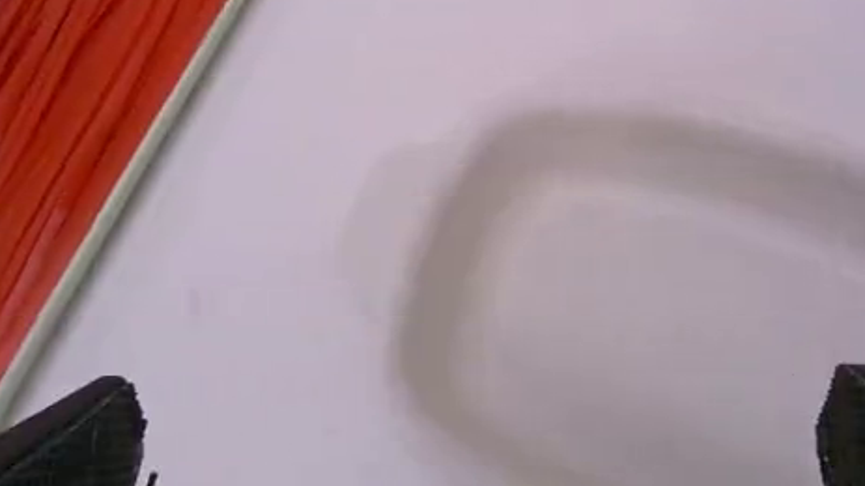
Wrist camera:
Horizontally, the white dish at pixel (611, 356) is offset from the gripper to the right.
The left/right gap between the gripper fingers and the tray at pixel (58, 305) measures 172 millimetres to the left.
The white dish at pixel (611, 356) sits 262 millimetres from the camera.
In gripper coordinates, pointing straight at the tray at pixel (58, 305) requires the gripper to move down.
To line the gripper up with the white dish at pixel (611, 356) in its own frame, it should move 46 millimetres to the right and 109 millimetres down.
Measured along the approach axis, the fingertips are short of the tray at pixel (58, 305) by 166 millimetres.
